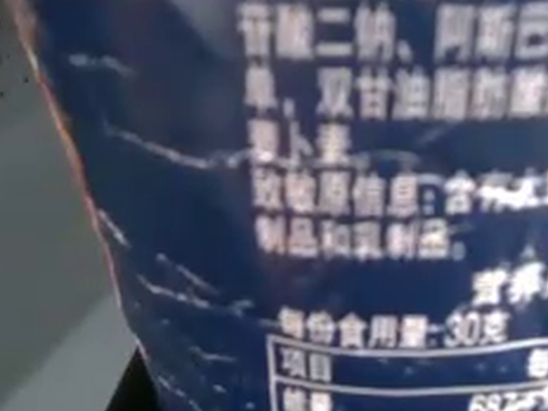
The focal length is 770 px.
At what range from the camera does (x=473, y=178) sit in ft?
0.141

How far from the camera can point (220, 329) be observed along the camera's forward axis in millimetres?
54

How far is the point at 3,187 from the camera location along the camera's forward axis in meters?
0.478

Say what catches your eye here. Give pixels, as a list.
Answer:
- held can (445, 173)

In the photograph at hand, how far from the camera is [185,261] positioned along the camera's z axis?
0.168ft
